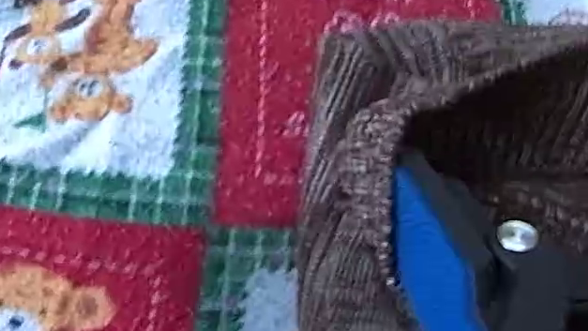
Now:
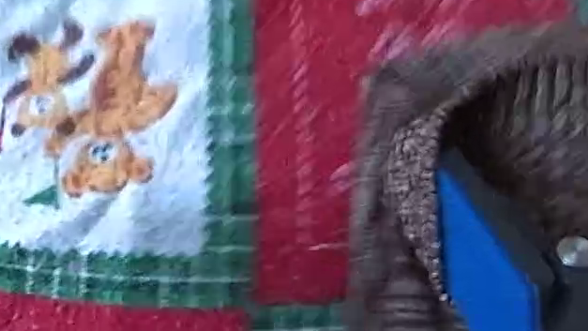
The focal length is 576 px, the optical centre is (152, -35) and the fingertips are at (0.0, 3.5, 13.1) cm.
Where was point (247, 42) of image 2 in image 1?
[220, 12]
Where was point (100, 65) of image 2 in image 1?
[94, 18]
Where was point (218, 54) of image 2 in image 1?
[195, 19]
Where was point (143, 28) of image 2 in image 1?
out of view
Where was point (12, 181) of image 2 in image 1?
[4, 107]
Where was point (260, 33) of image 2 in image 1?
[232, 6]
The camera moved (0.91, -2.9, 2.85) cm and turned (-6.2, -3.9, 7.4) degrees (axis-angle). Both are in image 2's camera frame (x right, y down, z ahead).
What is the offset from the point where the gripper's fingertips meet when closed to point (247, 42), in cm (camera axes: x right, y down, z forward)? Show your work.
Match in image 1: (220, 12)
Lens distortion: small
With the camera's turn undone = (220, 12) rotated by (6.2, 3.9, -7.4) degrees = (261, -62)
Parallax in y = -62 - 42 = -104 px
Pixels from centre = -62 - (-35) = -27 px
Depth = (focal length * move down - pixels from centre * move ahead) / parallax = (576 * (-2.9) - (-27) * 2.85) / (-104) = (-1670.4 - (-76.95)) / (-104) = -1593.45 / (-104) = 15.3 cm
Right of the camera = (x - centre x) * depth / focal length = (247 - 152) * 15.3 / 576 = 2.5 cm
Down from the camera = (y - centre y) * depth / focal length = (42 - (-35)) * 15.3 / 576 = 2.0 cm
From the fingertips = (right, down, depth) - fingertips = (2.5, 2.0, 15.3) - (0.0, 3.5, 13.1) = (2.5, -1.5, 2.2) cm
Would closing now pinch that exact spot? no
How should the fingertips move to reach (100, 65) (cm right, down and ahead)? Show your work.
Match in image 1: (94, 18)
Lens distortion: small
With the camera's turn undone = (94, 18) rotated by (6.2, 3.9, -7.4) degrees = (137, -40)
Parallax in y = -40 - 65 = -105 px
Pixels from centre = -40 - (-35) = -5 px
Depth = (focal length * move down - pixels from centre * move ahead) / parallax = (576 * (-2.9) - (-5) * 2.85) / (-105) = (-1670.4 - (-14.25)) / (-105) = -1656.15 / (-105) = 15.8 cm
Right of the camera = (x - centre x) * depth / focal length = (100 - 152) * 15.8 / 576 = -1.4 cm
Down from the camera = (y - centre y) * depth / focal length = (65 - (-35)) * 15.8 / 576 = 2.7 cm
From the fingertips = (right, down, depth) - fingertips = (-1.4, 2.7, 15.8) - (0.0, 3.5, 13.1) = (-1.4, -0.8, 2.7) cm
Would closing now pinch that exact spot? no
